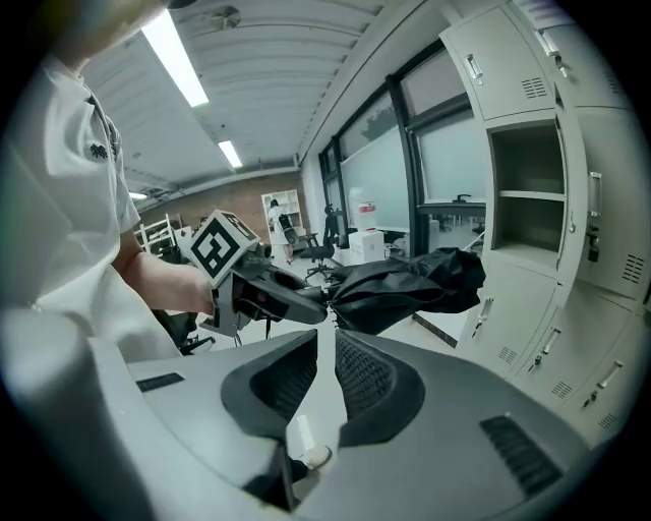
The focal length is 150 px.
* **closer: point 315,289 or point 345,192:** point 315,289
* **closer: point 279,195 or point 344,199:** point 344,199
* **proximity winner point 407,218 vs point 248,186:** point 407,218
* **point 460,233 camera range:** 1.2 m
